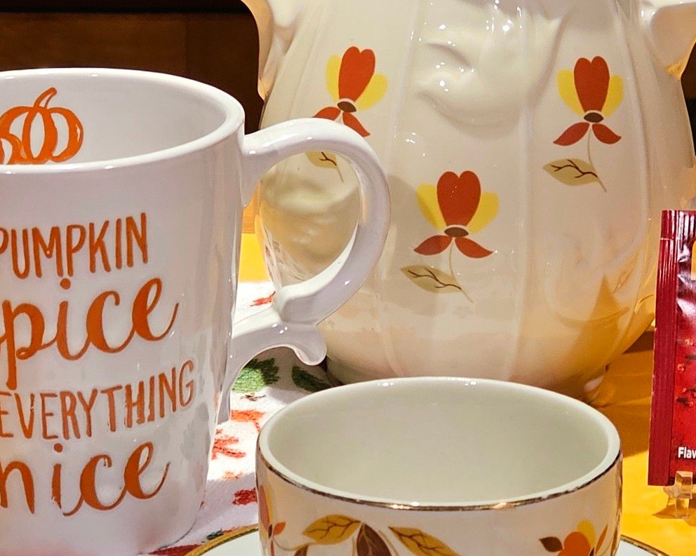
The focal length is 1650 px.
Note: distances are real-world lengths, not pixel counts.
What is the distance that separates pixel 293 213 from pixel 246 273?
216mm

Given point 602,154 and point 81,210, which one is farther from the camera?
point 602,154

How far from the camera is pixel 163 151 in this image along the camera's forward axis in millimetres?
545

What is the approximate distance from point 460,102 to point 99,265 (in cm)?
18

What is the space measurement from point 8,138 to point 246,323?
4.5 inches

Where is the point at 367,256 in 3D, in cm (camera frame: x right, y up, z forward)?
(1, 1, 63)

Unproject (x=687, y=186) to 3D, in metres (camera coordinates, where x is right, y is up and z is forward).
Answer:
(0.14, 0.04, 0.70)

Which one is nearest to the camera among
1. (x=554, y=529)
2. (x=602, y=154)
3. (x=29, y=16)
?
(x=554, y=529)

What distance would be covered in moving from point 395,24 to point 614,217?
0.38ft

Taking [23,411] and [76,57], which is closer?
[23,411]

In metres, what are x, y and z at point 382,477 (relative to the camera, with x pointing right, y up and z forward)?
(0.01, -0.06, 0.54)

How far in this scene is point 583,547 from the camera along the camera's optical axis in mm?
462

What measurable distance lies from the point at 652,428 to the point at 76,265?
23 cm

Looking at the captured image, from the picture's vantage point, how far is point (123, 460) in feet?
1.87

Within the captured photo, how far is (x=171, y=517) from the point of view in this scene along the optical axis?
1.95 feet

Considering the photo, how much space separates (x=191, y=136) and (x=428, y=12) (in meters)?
0.11

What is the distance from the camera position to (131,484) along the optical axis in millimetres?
575

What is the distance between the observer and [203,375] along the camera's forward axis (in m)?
0.59

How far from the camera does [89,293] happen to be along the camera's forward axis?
539mm

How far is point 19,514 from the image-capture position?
57 centimetres

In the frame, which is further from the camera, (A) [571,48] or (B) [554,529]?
(A) [571,48]

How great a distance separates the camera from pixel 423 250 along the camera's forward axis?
66 cm

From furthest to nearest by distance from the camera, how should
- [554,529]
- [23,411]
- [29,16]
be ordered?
[29,16] > [23,411] > [554,529]
